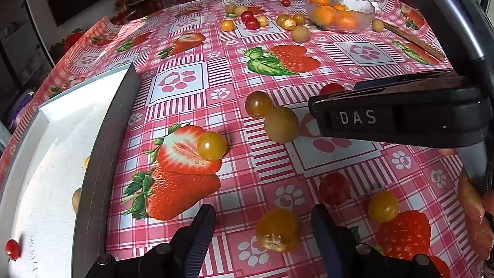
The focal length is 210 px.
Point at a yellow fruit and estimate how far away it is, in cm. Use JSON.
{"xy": [280, 121], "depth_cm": 14.4}
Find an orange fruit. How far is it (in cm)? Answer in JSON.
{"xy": [324, 15], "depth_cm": 26.1}
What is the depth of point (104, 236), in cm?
11.5
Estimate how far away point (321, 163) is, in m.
0.147
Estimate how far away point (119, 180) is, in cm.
14.8
